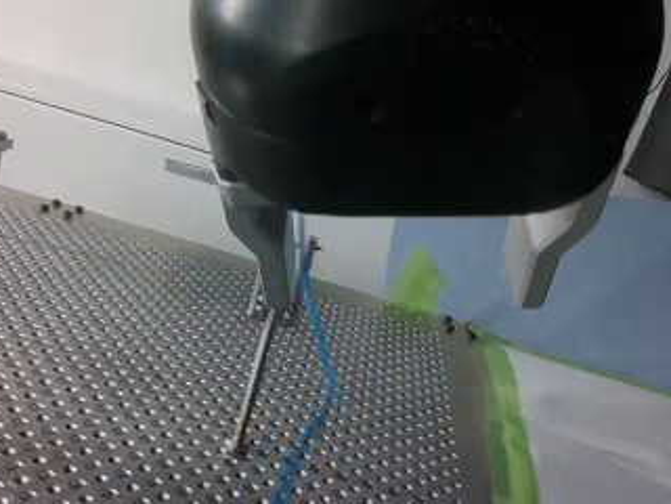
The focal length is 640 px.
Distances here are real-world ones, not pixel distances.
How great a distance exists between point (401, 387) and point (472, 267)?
0.520m

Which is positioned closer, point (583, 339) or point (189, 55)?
point (583, 339)

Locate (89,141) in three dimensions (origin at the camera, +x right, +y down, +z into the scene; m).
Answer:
(-0.485, -0.217, 1.283)

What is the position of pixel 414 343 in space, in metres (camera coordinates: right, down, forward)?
(0.090, 0.105, 0.726)

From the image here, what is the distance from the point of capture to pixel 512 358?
77.4 cm

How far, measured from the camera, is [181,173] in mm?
1283

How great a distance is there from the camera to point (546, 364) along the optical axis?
78.6 centimetres

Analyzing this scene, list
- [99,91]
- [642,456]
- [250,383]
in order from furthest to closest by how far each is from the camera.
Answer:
[99,91]
[642,456]
[250,383]

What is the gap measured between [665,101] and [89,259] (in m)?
1.177

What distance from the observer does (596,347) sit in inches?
37.75

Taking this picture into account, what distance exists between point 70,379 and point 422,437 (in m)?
0.288

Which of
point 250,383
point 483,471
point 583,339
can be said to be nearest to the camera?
point 250,383

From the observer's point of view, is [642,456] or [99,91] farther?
[99,91]

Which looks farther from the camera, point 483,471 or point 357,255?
point 357,255

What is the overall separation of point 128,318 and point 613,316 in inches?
29.74

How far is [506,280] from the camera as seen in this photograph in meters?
1.072

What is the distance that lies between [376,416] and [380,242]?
29.64 inches

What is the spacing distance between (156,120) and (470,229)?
67.7 cm

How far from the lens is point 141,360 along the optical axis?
0.538 meters

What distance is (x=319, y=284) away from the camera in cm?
82.6

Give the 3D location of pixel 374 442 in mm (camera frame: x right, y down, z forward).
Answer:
(32, 155, 515)

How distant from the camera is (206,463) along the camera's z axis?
1.425 feet

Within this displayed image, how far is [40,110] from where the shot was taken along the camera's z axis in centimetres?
127.4
